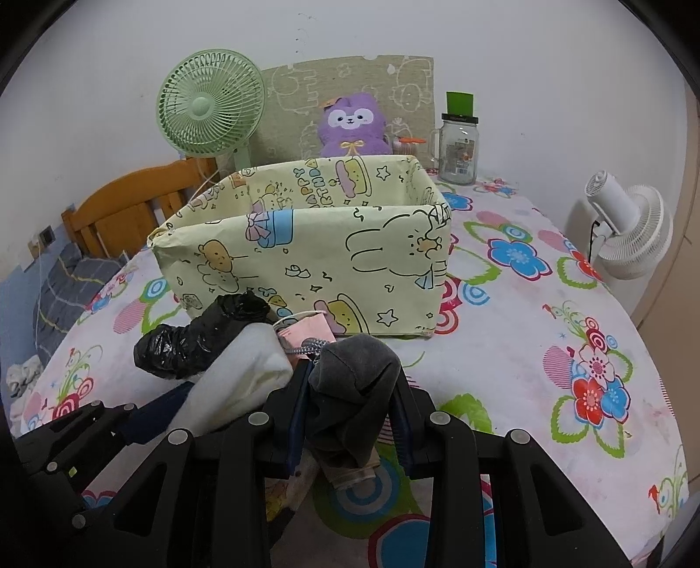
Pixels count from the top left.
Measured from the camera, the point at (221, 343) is 13.4cm away.
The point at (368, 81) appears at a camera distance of 45.1cm.
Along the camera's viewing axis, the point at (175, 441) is 6.0cm out.
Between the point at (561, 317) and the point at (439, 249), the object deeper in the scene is the point at (561, 317).
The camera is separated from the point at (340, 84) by 46.0cm.
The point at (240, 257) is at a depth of 14.7cm.
